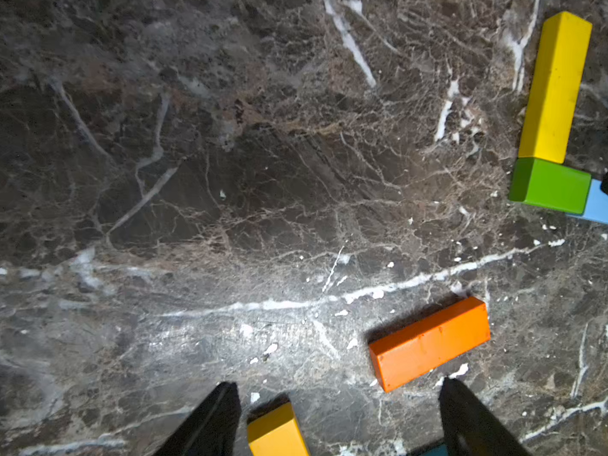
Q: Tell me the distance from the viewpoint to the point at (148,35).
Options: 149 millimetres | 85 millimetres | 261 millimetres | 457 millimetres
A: 149 millimetres
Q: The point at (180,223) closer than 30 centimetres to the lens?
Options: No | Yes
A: Yes
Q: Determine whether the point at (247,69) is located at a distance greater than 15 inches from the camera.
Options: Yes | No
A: No
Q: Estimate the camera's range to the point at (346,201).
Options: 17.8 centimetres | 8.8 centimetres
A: 17.8 centimetres
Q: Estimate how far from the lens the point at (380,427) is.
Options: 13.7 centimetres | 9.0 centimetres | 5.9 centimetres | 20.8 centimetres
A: 20.8 centimetres
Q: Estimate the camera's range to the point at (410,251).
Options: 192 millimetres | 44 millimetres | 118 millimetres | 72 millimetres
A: 192 millimetres
